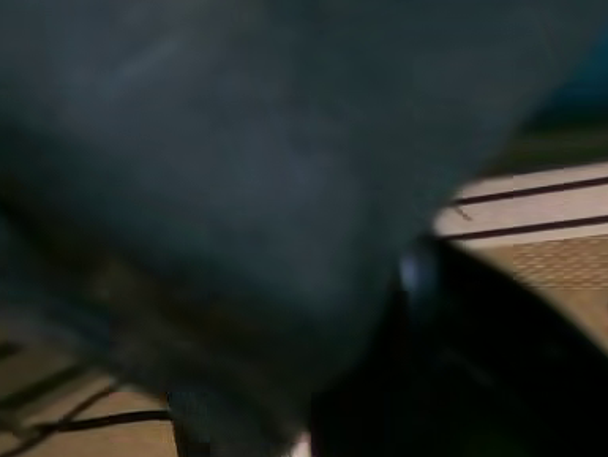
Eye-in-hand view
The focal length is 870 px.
> Compare the depth of the surface at x=425, y=169 and the surface at x=562, y=206. Which is farther?
surface at x=562, y=206
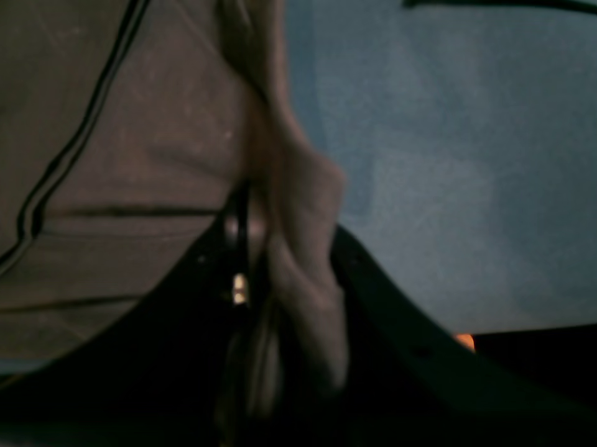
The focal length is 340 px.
> Compare the depth of the surface at x=352, y=261 and the surface at x=460, y=398. Which is farther?
surface at x=352, y=261
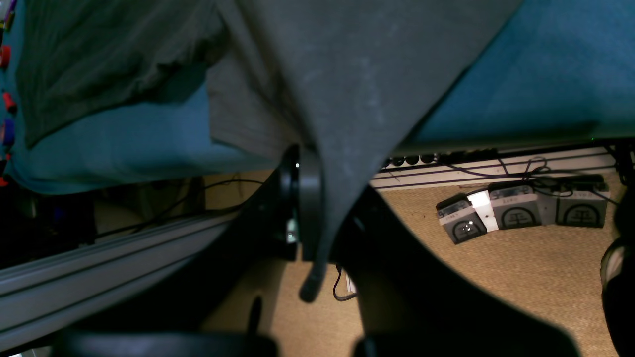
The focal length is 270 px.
> Compare the depth of the surface at x=307, y=195 and the surface at x=590, y=227. Which is farther?
surface at x=590, y=227
